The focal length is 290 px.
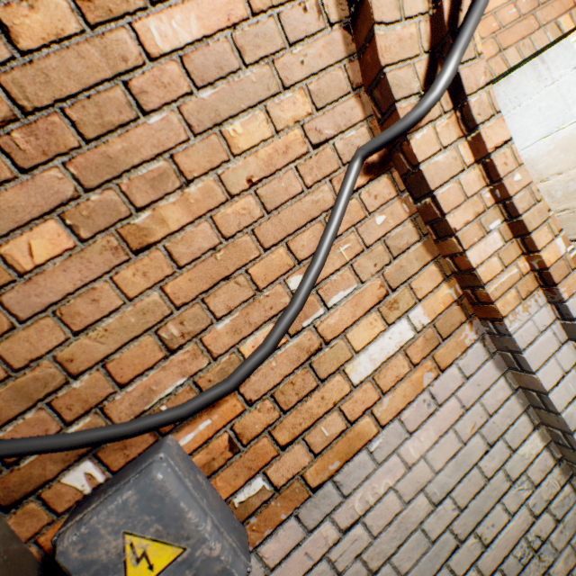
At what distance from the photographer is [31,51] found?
2.04ft

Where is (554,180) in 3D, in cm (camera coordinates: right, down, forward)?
(232, -93, 250)

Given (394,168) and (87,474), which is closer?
(87,474)

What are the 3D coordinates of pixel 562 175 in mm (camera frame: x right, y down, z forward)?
(2321, -957, 2439)

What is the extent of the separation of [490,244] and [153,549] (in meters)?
1.34

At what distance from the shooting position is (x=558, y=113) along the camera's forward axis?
2.23m

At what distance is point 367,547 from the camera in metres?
0.99

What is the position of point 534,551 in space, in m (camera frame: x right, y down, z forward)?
(0.98, 1.05, 1.15)

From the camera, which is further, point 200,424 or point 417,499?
point 417,499

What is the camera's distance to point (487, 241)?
1.02 meters

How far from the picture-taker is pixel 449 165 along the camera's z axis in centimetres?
98

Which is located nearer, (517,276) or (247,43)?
(247,43)

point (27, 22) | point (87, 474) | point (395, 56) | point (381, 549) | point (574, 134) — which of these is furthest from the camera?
point (574, 134)

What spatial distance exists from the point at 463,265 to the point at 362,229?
0.39 m

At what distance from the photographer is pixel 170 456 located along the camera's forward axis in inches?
29.3

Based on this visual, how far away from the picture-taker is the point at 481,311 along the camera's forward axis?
1.10 m

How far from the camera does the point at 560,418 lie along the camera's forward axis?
1.09 meters

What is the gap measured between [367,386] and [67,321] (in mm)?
928

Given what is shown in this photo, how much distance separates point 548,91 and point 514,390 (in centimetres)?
243

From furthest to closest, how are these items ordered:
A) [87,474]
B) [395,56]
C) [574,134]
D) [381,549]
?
[574,134], [381,549], [395,56], [87,474]

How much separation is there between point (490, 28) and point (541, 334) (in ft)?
4.94

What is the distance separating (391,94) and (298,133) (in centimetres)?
31

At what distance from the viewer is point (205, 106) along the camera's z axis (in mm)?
789
